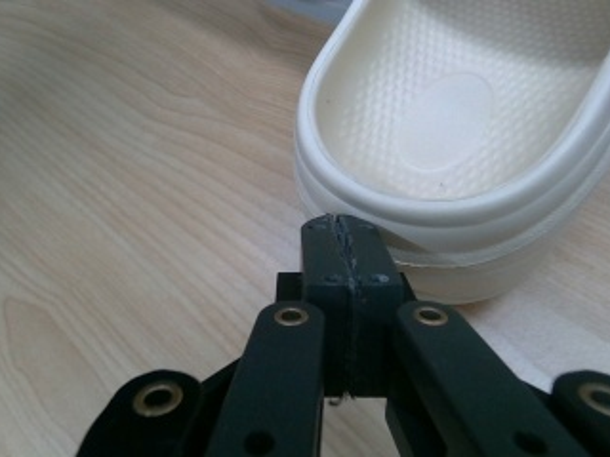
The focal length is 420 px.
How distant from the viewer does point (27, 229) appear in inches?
7.87

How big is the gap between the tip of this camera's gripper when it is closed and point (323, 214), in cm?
1.3

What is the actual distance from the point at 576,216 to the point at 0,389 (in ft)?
0.761

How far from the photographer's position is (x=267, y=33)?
225 millimetres

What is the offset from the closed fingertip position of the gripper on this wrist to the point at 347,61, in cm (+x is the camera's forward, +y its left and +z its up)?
(2.3, -0.6, 6.3)

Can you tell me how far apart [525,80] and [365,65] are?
5.0 centimetres

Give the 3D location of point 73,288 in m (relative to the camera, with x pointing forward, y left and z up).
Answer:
(0.180, 0.102, -0.026)

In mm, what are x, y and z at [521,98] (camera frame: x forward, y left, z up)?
(118, -62, 37)

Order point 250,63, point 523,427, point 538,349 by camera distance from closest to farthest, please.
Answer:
point 523,427 → point 538,349 → point 250,63

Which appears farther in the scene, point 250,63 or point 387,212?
point 250,63

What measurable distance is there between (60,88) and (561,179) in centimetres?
26.3

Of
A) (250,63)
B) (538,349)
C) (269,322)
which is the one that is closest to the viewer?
(269,322)

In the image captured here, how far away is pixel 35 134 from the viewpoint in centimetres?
22.9

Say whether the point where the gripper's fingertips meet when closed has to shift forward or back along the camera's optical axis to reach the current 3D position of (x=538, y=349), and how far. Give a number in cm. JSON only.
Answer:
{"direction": "forward", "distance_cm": 2.0}

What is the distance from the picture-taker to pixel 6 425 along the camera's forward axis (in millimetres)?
158

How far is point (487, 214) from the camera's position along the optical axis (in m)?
0.091

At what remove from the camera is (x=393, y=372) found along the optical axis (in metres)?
0.079

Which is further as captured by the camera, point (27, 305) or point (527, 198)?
point (27, 305)

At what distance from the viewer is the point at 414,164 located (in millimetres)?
118

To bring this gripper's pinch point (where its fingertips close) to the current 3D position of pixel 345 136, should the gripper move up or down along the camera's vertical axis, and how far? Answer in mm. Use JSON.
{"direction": "up", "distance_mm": 37}

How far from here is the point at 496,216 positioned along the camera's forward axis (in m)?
0.091

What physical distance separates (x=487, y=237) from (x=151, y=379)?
0.249 ft

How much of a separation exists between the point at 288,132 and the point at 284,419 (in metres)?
0.157

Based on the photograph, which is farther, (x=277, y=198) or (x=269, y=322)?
(x=277, y=198)

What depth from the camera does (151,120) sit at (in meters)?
0.214

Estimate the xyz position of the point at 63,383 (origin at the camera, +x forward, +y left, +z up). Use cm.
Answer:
(16.1, 9.5, -6.1)

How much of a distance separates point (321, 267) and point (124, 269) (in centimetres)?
12.4
